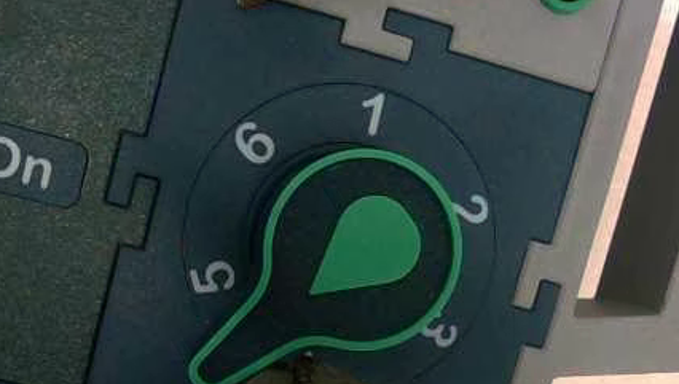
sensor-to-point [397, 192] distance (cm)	14.4
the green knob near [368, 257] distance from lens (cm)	14.1
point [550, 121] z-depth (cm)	17.2
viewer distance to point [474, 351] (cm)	16.8
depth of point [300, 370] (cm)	12.9
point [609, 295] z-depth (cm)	19.5
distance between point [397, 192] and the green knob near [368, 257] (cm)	1.5
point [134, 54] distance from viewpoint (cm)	15.2
